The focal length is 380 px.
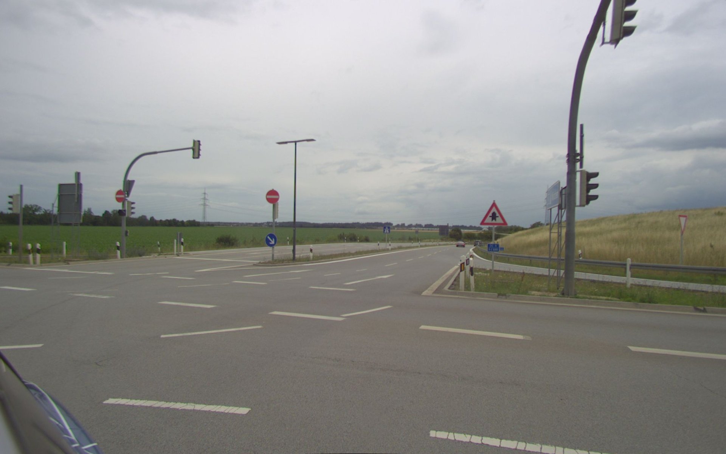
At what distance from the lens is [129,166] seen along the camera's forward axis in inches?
889

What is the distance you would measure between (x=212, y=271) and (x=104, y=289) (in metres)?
5.99

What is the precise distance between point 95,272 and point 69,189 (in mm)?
10737

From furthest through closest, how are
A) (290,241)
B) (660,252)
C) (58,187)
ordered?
(290,241), (660,252), (58,187)

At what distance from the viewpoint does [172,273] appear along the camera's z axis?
15.4 m

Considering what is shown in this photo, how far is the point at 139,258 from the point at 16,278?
996cm

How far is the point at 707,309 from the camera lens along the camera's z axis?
8.48 meters

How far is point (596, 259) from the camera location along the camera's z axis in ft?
90.4

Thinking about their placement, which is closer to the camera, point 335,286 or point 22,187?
point 335,286

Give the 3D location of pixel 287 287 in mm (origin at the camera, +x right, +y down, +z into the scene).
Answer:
(-2104, 1829, 11446)

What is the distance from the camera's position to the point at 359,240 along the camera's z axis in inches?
3141

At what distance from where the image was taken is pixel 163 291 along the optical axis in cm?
1032

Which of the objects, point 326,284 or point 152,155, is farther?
point 152,155

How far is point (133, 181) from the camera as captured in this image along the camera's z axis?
74.6 ft

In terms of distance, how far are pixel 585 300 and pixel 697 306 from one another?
2.51 meters

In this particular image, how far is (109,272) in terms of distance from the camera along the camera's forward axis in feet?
50.4

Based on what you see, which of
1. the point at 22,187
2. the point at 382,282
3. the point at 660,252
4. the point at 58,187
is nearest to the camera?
the point at 382,282

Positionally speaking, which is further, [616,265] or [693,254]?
[693,254]

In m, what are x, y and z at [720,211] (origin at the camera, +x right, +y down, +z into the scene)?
(41.21, -1.56, 42.81)

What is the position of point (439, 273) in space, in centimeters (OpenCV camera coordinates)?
(400, 225, 1828)

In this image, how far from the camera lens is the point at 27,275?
1383cm

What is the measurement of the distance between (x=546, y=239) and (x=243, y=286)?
45.7 metres

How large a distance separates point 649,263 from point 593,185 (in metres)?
18.1
